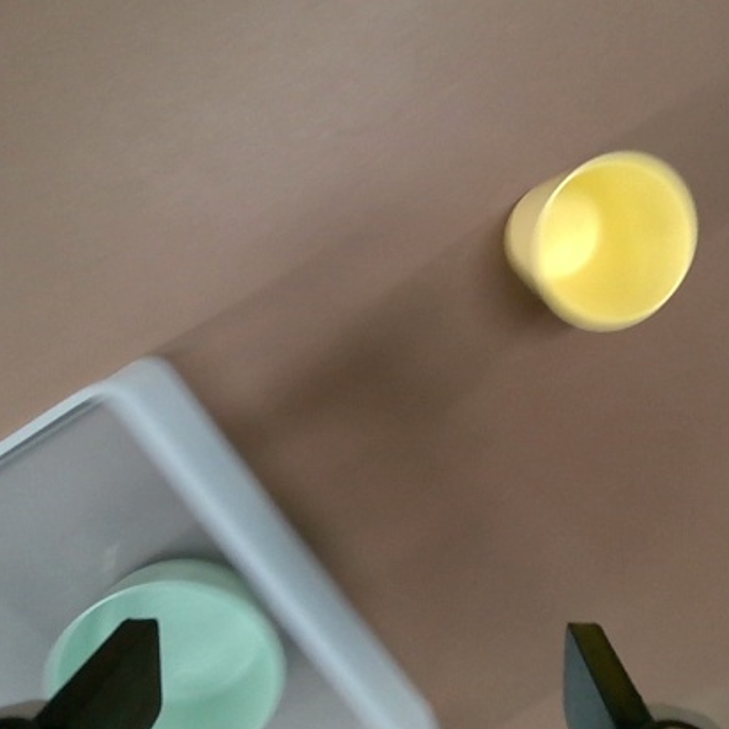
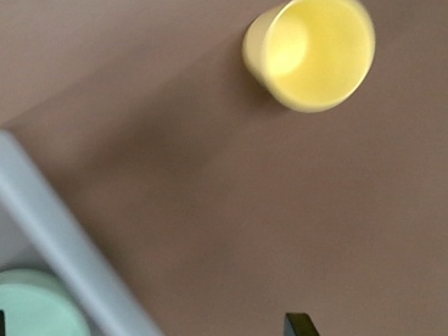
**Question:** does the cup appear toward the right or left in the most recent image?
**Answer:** right

